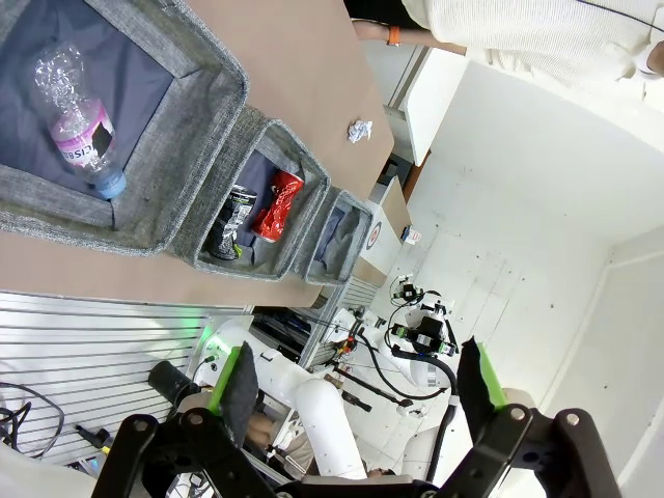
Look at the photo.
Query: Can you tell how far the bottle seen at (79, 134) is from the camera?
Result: 25.2 cm
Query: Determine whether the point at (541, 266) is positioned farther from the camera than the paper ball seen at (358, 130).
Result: Yes
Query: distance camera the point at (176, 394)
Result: 77.8 cm
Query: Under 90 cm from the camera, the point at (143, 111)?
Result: Yes
